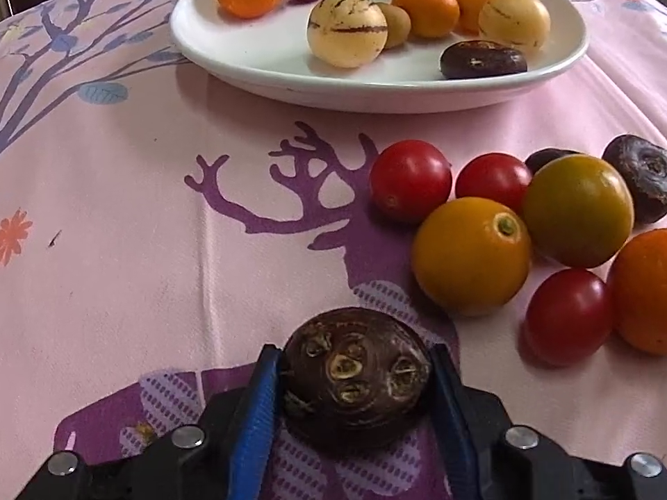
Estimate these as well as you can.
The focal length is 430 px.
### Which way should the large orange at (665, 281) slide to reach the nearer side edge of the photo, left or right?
Right.

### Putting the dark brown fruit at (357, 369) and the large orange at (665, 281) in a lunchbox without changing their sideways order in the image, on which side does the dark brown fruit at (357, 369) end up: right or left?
Left.

